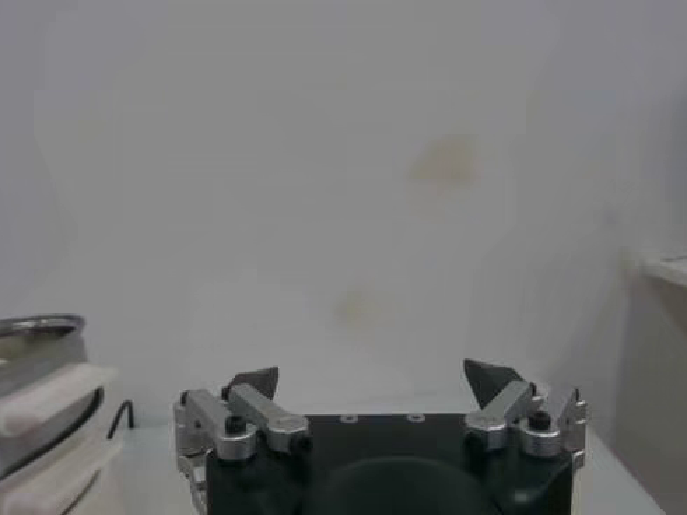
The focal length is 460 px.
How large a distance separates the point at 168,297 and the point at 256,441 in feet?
1.800

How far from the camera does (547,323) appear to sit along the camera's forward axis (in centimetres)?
63.6

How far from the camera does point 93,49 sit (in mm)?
610

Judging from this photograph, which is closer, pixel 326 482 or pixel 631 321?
pixel 326 482

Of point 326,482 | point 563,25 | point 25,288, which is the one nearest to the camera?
point 326,482

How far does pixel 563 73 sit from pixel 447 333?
37.6 centimetres

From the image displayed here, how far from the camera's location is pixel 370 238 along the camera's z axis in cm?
63.0

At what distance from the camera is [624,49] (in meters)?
0.588

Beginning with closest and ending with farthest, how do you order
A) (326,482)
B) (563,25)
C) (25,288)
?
1. (326,482)
2. (563,25)
3. (25,288)

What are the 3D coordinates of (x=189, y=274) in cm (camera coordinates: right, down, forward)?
(-21.4, 2.5, 64.6)

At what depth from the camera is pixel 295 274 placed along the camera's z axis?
2.099 feet

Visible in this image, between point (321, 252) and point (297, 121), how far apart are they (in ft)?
0.580

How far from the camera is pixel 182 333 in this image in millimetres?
658

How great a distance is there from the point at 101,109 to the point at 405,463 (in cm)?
64.5

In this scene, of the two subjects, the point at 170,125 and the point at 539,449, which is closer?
the point at 539,449

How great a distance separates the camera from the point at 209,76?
0.608 m

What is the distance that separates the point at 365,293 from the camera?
25.19 inches

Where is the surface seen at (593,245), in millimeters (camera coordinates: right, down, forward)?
(342, -16, 621)

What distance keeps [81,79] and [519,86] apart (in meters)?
0.576

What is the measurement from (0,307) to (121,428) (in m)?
0.249

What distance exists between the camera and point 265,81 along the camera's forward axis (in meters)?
0.606

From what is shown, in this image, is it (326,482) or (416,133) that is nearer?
(326,482)

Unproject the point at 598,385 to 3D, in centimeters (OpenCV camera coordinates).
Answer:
(36.3, 18.2, 64.3)
